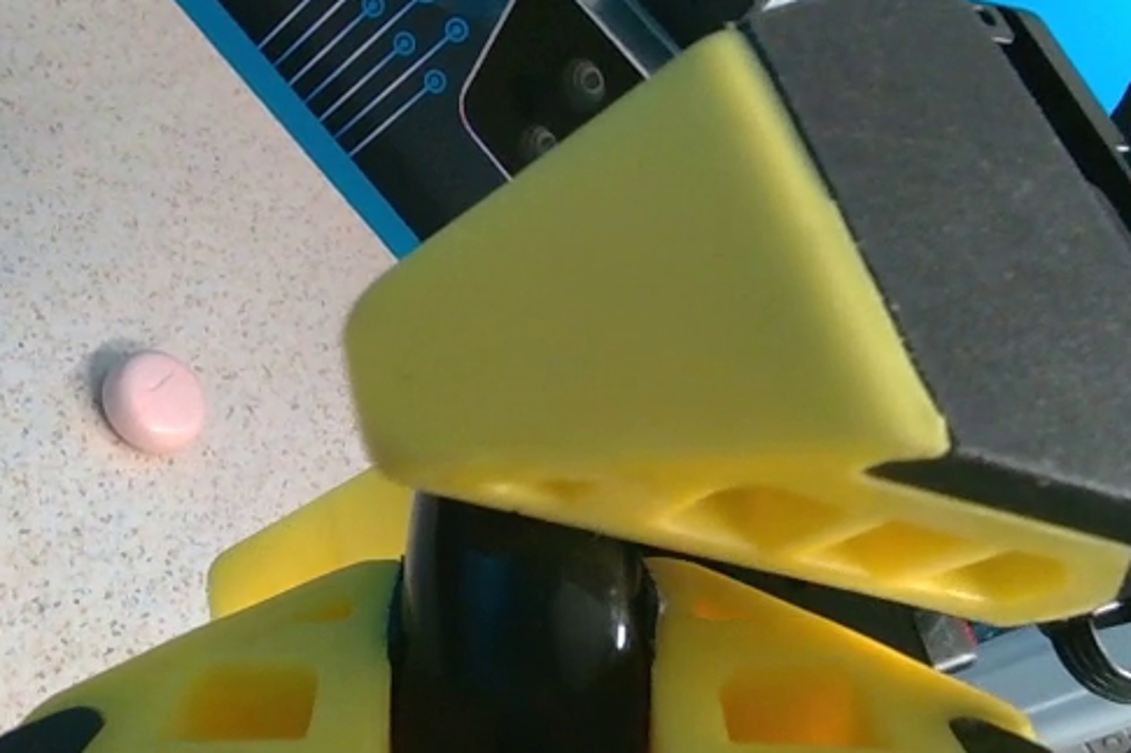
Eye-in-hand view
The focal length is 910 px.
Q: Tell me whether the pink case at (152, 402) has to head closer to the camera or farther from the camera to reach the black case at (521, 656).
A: closer
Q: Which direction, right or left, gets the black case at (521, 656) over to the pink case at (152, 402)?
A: left
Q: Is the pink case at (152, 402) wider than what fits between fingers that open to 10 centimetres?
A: no
